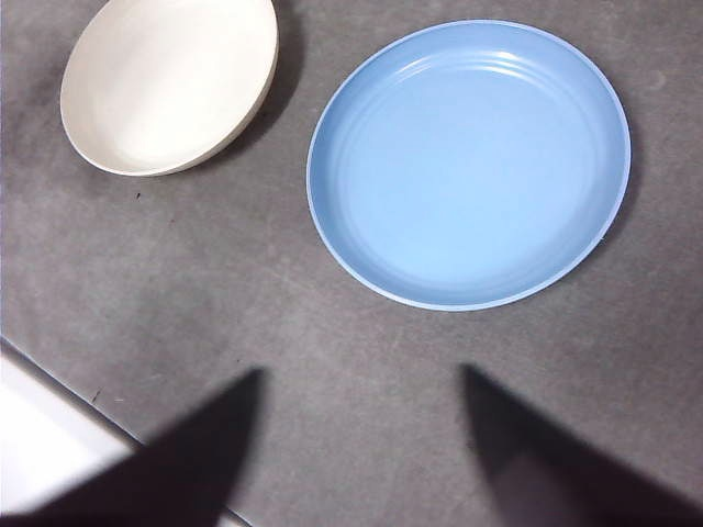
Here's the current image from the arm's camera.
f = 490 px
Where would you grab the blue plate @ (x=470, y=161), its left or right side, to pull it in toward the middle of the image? left
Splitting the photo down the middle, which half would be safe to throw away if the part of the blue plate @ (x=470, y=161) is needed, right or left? left
